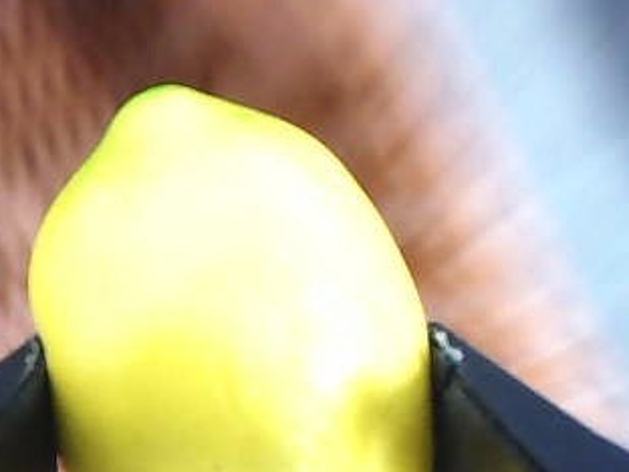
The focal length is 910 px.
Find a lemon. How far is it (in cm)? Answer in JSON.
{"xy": [224, 303], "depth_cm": 10.6}
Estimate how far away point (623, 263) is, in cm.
24.6
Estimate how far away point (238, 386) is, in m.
0.103
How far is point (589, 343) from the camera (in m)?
0.244
